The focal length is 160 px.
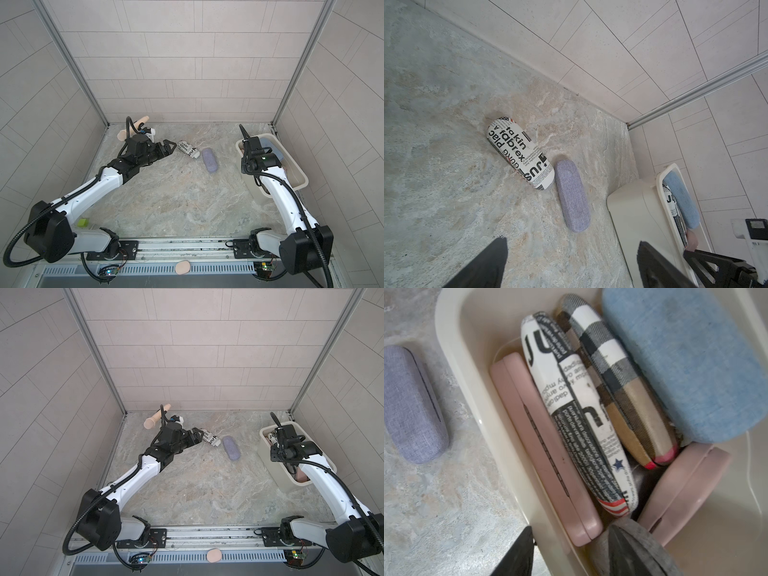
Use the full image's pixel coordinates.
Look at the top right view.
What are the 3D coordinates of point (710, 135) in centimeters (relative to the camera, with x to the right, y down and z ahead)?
(49.4, -2.8, 59.6)

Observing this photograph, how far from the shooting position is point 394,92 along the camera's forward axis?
231 millimetres

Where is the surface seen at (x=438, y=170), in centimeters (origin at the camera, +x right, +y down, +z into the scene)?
(-20.5, 3.8, 23.5)

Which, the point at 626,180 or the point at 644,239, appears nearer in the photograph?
the point at 644,239

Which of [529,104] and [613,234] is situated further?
[613,234]

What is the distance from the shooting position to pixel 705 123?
0.614 metres

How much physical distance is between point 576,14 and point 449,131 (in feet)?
1.137

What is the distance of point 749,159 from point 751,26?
1.168 feet

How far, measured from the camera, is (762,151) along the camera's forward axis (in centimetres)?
49.8

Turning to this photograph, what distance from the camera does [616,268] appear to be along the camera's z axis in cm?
41.6

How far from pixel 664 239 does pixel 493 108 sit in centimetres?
47.0

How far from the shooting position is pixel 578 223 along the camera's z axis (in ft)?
1.142

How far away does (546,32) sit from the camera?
39.6cm

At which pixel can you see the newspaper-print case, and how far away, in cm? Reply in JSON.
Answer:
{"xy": [517, 152], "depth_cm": 29.9}

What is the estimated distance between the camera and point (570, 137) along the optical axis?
460 millimetres

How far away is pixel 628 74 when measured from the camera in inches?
21.22

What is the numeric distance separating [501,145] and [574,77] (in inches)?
13.11

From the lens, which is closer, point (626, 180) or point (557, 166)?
point (557, 166)
